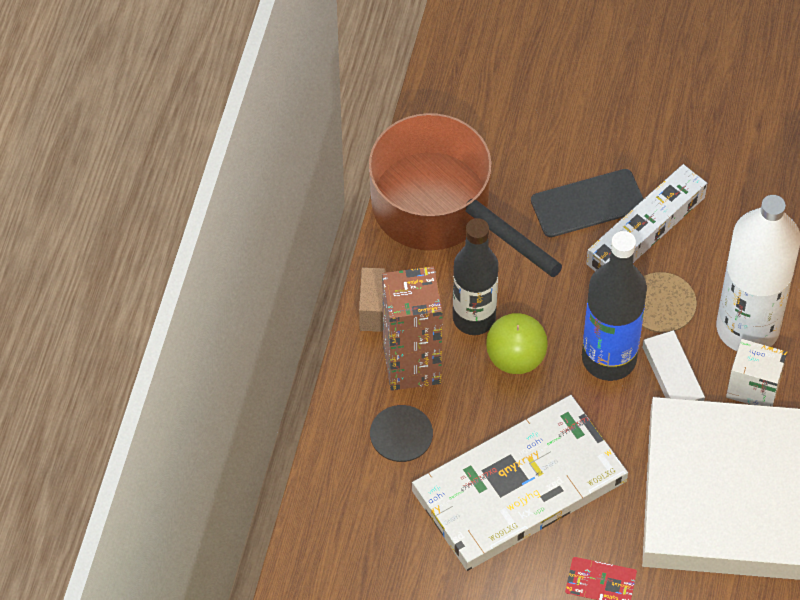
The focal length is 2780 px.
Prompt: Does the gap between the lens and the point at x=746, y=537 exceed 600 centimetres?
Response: No

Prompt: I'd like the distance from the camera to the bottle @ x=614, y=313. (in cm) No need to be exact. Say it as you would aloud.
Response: Three hundred sixty-four centimetres

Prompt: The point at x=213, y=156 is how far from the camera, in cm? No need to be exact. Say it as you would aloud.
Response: Three hundred seventy-nine centimetres

